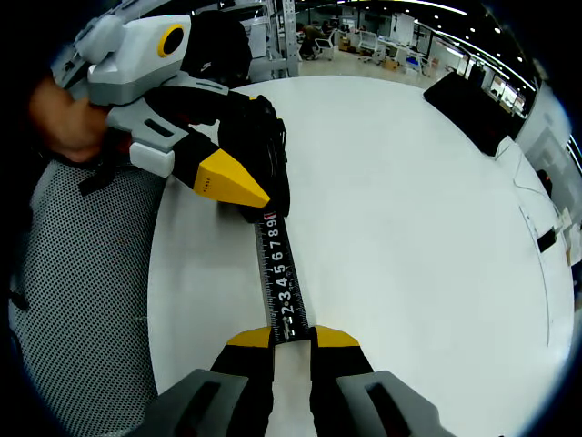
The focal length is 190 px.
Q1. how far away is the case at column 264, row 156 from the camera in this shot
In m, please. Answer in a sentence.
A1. From where the picture was taken, the case at column 264, row 156 is about 0.130 metres away.

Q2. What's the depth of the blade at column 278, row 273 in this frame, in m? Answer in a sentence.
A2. Along the camera's viewing axis, the blade at column 278, row 273 is 0.120 metres out.

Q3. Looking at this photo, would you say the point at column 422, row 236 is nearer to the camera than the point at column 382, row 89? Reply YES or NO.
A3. YES

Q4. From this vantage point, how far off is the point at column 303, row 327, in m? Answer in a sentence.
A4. The estimated depth of the point at column 303, row 327 from the camera is 0.105 metres.

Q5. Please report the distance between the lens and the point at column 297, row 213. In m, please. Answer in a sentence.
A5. From the viewpoint of this photo, the point at column 297, row 213 is 0.171 metres away.

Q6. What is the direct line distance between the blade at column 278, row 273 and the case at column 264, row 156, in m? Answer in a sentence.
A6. The blade at column 278, row 273 and the case at column 264, row 156 sit about 0.082 metres from each other.

